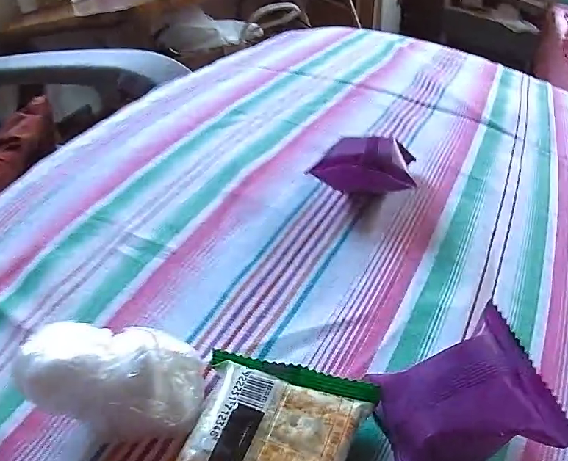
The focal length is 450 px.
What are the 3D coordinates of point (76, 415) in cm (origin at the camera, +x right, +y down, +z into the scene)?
(-7.0, 5.9, 13.0)

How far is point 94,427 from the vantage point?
0.147 m

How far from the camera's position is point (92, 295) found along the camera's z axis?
0.658 ft

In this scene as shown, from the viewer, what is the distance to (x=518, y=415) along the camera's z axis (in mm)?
117

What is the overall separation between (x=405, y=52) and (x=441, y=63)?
0.148 ft

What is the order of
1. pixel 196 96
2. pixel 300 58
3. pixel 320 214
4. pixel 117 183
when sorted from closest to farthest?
1. pixel 320 214
2. pixel 117 183
3. pixel 196 96
4. pixel 300 58

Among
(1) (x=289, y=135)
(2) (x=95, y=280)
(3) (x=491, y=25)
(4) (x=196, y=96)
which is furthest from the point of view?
(3) (x=491, y=25)

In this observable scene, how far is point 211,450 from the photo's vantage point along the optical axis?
0.408ft

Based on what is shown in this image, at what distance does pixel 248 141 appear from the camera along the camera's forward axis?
0.308 metres

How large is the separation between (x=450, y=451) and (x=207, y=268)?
137 millimetres

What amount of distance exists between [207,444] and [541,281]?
0.602 feet

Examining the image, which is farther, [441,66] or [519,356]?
[441,66]

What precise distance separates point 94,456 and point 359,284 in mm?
135

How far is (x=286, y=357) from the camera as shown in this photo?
17.3 cm

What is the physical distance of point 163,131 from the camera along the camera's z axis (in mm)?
327

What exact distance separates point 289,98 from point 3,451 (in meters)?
0.321

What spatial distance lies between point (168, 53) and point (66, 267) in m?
0.807

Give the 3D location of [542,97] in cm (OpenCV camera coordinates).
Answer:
(28.0, -16.7, 43.0)

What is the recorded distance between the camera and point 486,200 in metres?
0.261

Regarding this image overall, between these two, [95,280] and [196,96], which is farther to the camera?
[196,96]

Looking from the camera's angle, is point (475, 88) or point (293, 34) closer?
point (475, 88)

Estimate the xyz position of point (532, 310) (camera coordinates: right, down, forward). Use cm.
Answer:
(12.0, 3.1, 19.3)

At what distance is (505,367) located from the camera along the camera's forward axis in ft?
0.422
